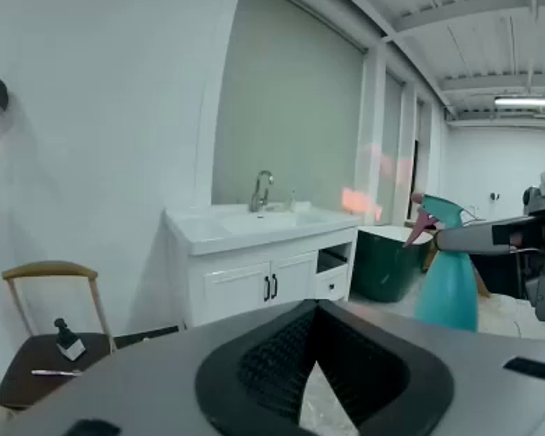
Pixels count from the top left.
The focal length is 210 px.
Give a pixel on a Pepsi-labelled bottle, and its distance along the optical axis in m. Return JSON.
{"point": null, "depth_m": null}

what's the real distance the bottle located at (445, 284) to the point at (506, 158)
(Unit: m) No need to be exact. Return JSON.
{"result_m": 5.9}

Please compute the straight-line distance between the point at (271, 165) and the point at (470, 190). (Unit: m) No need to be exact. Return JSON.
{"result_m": 5.1}

